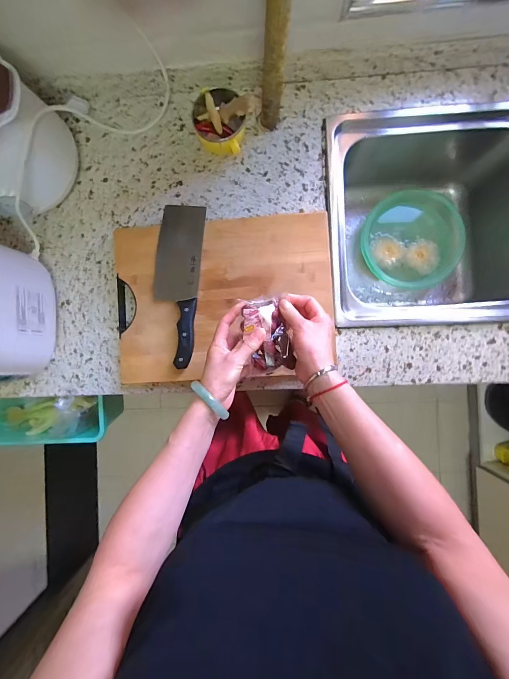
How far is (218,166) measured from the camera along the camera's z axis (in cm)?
60.3

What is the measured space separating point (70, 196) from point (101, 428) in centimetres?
47.5

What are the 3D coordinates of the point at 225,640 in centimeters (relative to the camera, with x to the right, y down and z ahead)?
(-2.7, 26.6, 27.1)

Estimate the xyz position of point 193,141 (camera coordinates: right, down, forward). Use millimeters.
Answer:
(-121, -385, 606)

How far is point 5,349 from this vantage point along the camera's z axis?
475 mm

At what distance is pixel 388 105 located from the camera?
597 millimetres

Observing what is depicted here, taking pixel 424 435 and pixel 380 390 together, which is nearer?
pixel 424 435

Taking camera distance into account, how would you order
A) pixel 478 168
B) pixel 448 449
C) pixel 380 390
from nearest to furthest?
pixel 478 168 < pixel 448 449 < pixel 380 390

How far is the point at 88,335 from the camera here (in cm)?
60.3

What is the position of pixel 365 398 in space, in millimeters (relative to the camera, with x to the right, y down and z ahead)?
(528, 286, 1508)

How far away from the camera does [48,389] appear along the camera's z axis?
598 mm

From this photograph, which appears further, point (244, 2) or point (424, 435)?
point (424, 435)

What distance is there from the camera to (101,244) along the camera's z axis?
60.7cm

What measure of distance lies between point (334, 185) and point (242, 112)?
20.7cm

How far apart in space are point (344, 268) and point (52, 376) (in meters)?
0.602

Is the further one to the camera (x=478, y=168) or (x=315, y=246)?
(x=478, y=168)

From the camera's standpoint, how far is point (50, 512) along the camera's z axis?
4.412ft

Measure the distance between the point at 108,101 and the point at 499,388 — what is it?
4.707ft

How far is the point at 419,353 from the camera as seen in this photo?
22.81 inches

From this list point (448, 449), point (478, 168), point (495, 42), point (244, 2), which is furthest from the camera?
point (448, 449)

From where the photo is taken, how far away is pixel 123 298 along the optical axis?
59.5 cm

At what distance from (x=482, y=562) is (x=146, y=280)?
593mm

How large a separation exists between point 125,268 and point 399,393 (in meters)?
1.290
